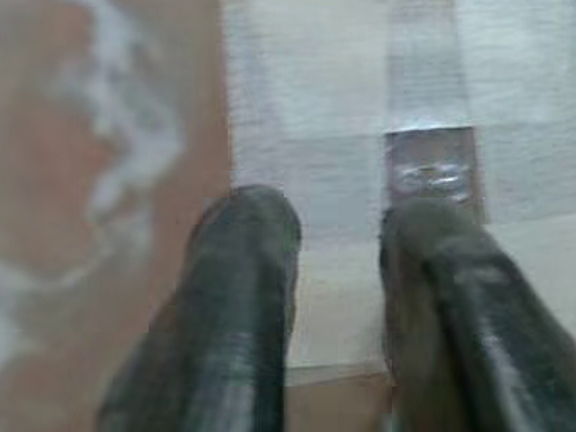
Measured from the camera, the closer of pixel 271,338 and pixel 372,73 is pixel 271,338.
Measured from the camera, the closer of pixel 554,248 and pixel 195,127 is pixel 195,127.
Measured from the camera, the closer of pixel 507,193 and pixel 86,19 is pixel 86,19.
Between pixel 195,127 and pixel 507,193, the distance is 76mm.
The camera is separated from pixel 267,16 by 142mm.
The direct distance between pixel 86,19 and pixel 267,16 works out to 37mm.
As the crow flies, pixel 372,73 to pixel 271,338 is 98mm.
